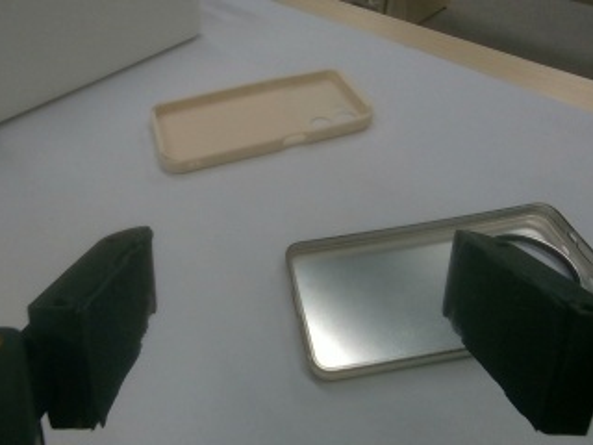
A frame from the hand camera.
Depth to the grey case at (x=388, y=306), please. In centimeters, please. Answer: Roughly 21.9 centimeters.
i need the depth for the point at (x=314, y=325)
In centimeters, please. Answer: Roughly 21.1 centimeters.
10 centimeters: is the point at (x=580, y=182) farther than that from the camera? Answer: Yes.
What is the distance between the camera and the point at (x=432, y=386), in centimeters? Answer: Roughly 19.2 centimeters.
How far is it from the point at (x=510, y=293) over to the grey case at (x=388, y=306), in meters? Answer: Roughly 0.141 meters.
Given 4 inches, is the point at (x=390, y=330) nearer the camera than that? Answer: No.
